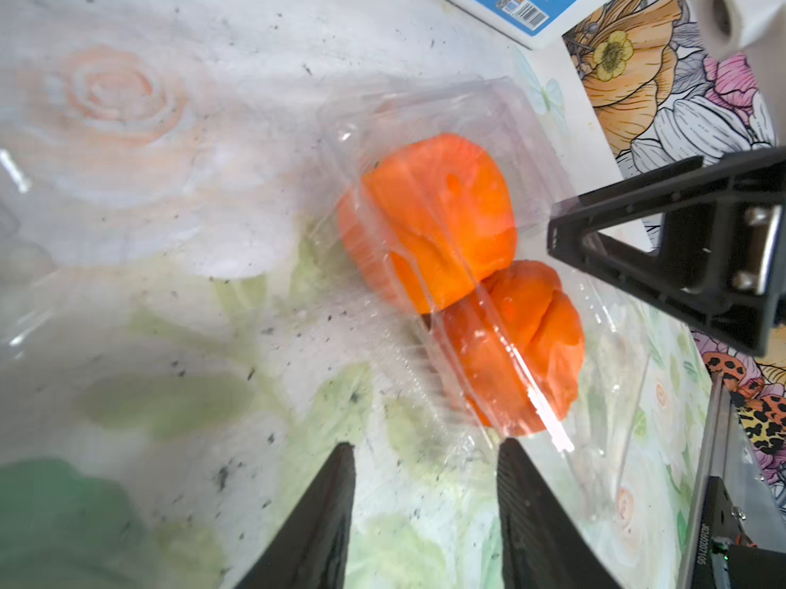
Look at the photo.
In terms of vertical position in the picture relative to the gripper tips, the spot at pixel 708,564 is further down.
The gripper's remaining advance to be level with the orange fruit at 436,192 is 7.0cm.
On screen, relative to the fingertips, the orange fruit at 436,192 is higher.
